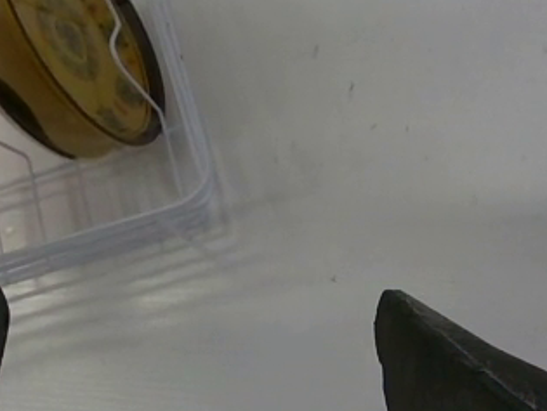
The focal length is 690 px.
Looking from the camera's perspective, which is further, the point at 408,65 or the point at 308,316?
the point at 408,65

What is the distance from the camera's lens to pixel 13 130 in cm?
44.9

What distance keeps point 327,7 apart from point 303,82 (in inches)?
2.16

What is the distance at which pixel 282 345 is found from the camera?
0.400m

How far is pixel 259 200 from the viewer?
0.424 m

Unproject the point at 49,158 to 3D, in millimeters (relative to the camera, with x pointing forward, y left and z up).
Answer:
(441, 148, 31)

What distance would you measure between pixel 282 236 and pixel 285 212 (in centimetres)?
1.5

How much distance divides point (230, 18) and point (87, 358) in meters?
0.240

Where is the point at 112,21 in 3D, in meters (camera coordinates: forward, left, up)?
(0.406, 0.098, 0.111)

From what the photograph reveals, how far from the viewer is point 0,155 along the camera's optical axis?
44.5 cm

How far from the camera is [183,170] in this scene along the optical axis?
0.433 meters

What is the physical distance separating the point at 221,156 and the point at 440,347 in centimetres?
33.4

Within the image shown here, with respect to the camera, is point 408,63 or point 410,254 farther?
point 408,63

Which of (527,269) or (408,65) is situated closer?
(527,269)

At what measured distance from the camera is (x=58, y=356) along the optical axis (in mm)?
408

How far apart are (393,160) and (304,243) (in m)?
0.074

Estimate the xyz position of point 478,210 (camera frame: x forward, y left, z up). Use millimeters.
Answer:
(411, -119, -3)

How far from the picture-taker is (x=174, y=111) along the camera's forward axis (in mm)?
444

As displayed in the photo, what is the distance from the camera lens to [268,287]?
0.409m

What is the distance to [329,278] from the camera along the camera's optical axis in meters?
0.408

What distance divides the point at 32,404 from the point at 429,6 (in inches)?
13.94
